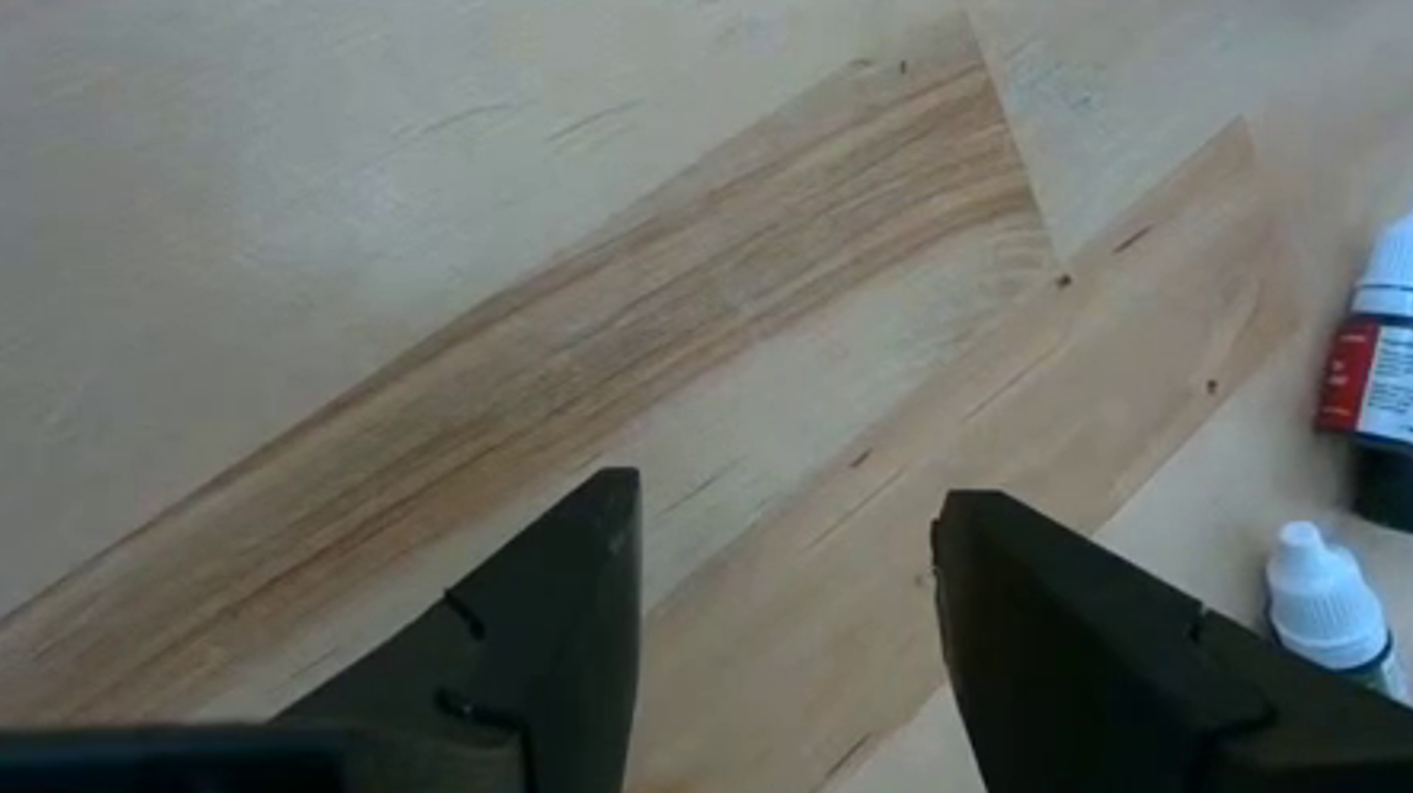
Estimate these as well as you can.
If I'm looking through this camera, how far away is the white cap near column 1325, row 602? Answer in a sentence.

Measured from the camera, the white cap near column 1325, row 602 is 17.8 cm away.

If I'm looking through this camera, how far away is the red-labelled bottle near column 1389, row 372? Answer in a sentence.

Measured from the camera, the red-labelled bottle near column 1389, row 372 is 18.0 cm away.

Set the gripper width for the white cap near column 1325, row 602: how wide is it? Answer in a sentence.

From the image, the width of the white cap near column 1325, row 602 is estimated at 1.7 cm.

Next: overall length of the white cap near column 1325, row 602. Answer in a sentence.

The physical length of the white cap near column 1325, row 602 comes to roughly 2.6 cm.

